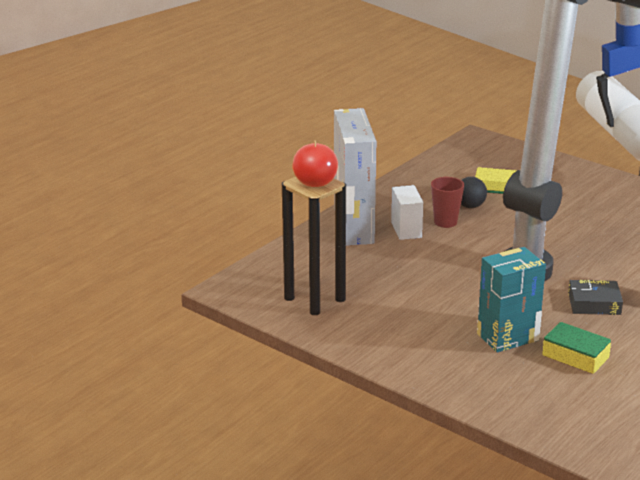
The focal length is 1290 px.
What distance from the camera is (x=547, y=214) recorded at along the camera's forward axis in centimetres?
236.8

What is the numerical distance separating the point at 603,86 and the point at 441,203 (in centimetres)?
39.0

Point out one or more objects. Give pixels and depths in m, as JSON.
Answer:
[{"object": "ball", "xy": [473, 192], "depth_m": 2.654}, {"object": "box", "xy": [510, 299], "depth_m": 2.189}]

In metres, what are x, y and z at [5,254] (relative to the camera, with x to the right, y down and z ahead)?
(-1.026, 0.047, 4.219)

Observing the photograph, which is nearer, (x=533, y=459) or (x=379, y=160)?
(x=533, y=459)

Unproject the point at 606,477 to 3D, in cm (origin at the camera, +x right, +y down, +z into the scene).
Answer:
(43.1, 35.7, 194.5)

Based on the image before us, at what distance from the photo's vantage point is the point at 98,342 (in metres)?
3.769

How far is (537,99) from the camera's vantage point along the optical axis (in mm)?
2291

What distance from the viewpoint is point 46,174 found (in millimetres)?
4728

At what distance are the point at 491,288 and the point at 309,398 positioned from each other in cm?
140.7

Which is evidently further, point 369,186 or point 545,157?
point 369,186

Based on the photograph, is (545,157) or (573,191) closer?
(545,157)

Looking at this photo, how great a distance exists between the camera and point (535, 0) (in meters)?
5.544

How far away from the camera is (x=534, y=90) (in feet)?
7.525

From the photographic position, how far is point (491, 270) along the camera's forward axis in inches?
86.10

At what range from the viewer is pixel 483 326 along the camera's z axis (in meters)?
2.256

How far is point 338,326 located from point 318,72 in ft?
11.086

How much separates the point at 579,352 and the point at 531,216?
0.311m
